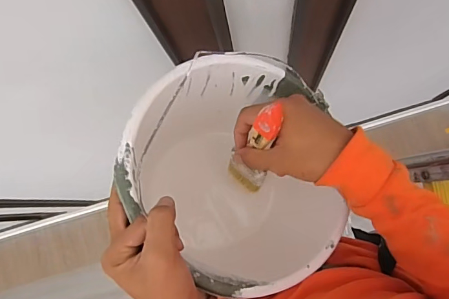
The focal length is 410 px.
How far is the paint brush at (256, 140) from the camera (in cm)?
43.8
